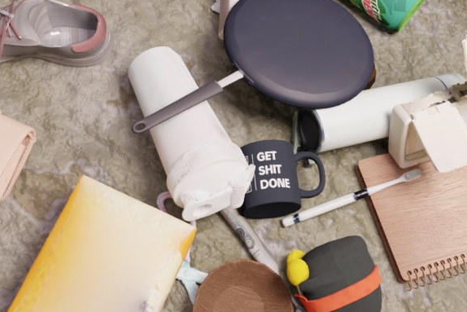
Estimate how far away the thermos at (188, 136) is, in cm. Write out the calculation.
Edge pixels: (145, 50), (237, 208)
True span across the view ≈ 21.9 cm
Apparent span = √((237 − 145)² + (208 − 50)²) = 183 px
Focal length ≈ 750 px
Distance from the camera = focal length × true span ÷ apparent span = 750 × 21.9 ÷ 183 = 89.8 cm
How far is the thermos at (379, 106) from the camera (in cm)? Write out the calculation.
Edge pixels: (298, 124), (464, 83)
True span across the view ≈ 22.1 cm
Apparent span = √((464 − 298)² + (124 − 83)²) = 171 px
Distance from the camera = focal length × true span ÷ apparent span = 750 × 22.1 ÷ 171 = 96.9 cm
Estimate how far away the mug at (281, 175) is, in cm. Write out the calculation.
Edge pixels: (250, 183), (325, 182)
True span across the view ≈ 9.1 cm
Apparent span = √((325 − 250)² + (183 − 182)²) = 75 px
Distance from the camera = focal length × true span ÷ apparent span = 750 × 9.1 ÷ 75 = 91.0 cm
